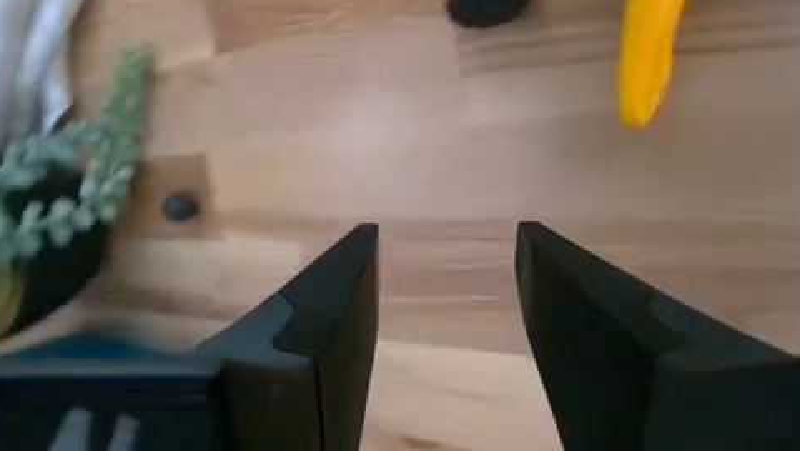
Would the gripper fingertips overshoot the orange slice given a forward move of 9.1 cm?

yes

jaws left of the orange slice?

yes

